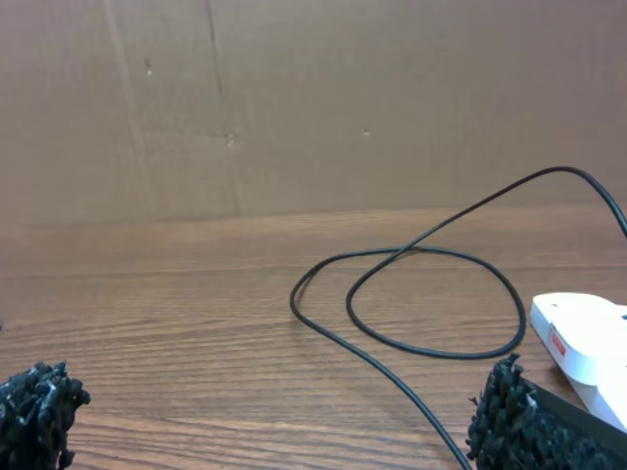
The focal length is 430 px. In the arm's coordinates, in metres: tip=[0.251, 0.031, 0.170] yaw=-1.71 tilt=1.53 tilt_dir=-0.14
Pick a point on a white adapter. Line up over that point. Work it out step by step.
White adapter: pixel (619, 360)
Going straight down, the gripper lands: below the picture
Error right in the picture ≈ 0.202 m
Error up in the picture ≈ 0.134 m
Picture right, in the arm's axes = (cos(yaw), sin(yaw)) = (cos(-1.71), sin(-1.71)) = (-0.139, -0.990)
Picture up, in the arm's axes = (-sin(yaw), cos(yaw)) = (0.990, -0.139)
Move = error right × picture right + error up × picture up = 0.202 × (-0.139, -0.990) + 0.134 × (0.990, -0.139) = (0.105, -0.219) m
Target = tip + move = (0.251, 0.031) + (0.105, -0.219) = (0.356, -0.188) m
Length of the move = √(0.105² + (-0.219)²) = 0.243 m
Lined up before the move (within 0.02 m)? 0.243 ≥ 0.02, so no
